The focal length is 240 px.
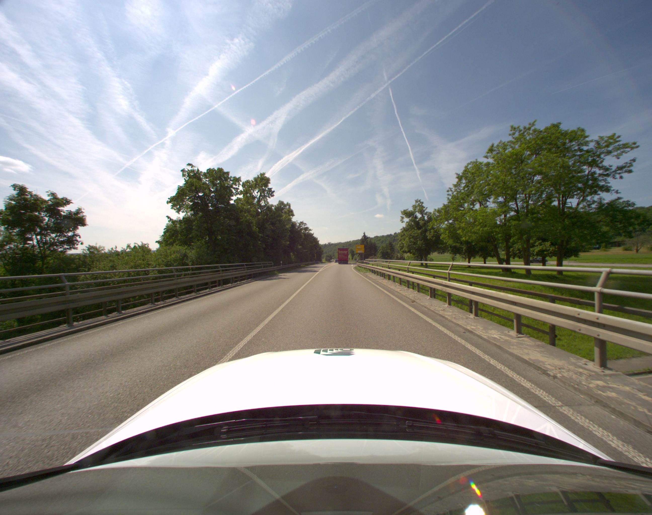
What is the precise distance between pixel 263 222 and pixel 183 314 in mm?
24718

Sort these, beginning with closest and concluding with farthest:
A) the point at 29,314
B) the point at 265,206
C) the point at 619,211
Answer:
the point at 29,314 < the point at 619,211 < the point at 265,206

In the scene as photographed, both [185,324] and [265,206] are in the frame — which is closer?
[185,324]

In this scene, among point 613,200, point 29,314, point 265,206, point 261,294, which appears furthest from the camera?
point 265,206

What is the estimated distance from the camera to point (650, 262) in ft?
171

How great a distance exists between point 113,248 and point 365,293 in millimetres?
17675

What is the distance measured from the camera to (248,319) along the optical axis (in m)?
6.16

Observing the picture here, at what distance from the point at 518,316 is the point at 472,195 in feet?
92.8

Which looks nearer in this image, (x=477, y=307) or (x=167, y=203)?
(x=477, y=307)

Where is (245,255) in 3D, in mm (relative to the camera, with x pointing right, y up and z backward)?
(-9261, 66, -26503)

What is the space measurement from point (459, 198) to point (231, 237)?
1041 inches

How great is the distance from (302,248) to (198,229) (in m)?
41.4

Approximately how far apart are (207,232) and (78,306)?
15.6m

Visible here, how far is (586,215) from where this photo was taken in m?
24.7

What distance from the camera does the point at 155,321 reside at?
631 cm

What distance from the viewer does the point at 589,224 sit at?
80.1 ft

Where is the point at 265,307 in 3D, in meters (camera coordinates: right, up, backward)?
(-2.08, -1.59, -7.72)

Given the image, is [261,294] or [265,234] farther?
[265,234]

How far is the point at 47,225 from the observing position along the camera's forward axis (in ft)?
51.2

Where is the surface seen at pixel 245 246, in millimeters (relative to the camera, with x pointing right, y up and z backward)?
(-8111, 885, -23393)

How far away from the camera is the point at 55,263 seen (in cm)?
1371

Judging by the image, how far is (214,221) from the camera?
23.1 meters

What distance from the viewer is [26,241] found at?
46.2 feet
